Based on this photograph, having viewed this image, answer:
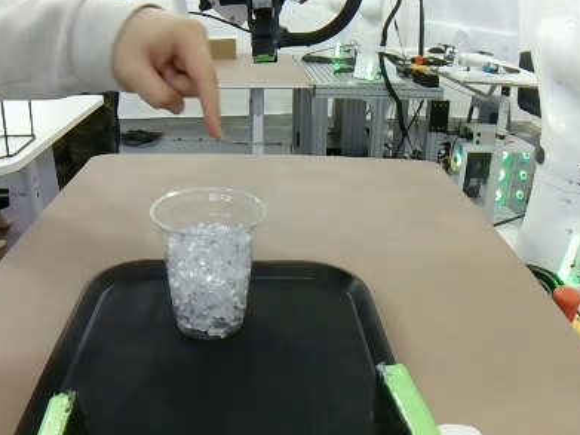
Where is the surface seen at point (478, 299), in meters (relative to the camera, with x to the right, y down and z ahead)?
(0.193, 0.081, 0.520)

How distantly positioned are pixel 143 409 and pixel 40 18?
0.34 m

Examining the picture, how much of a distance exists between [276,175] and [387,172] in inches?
7.18

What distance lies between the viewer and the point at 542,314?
0.50m

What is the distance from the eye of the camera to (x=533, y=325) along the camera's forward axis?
0.48 metres

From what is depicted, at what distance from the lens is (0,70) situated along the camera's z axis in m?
0.42

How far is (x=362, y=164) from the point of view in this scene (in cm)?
88.0

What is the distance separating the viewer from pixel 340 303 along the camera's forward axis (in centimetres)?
49.3

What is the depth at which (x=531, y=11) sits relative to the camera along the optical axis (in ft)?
13.98

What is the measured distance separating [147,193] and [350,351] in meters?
0.41

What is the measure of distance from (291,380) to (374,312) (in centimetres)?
10.4

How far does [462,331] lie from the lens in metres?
0.47

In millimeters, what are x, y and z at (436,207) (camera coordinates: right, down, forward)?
(207, -15, 735)

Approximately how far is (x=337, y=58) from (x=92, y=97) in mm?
1926

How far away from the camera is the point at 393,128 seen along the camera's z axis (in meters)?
2.73

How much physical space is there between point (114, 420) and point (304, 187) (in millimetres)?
488

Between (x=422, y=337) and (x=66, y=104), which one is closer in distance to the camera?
(x=422, y=337)

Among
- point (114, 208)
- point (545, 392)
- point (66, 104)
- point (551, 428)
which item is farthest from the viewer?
point (66, 104)

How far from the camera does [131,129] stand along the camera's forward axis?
14.546ft

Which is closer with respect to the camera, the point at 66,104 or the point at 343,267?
the point at 343,267

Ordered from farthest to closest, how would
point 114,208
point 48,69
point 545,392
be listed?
1. point 114,208
2. point 48,69
3. point 545,392

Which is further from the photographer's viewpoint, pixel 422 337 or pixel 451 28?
pixel 451 28

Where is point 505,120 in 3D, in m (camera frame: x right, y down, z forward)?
(1.199, -0.535, 2.790)
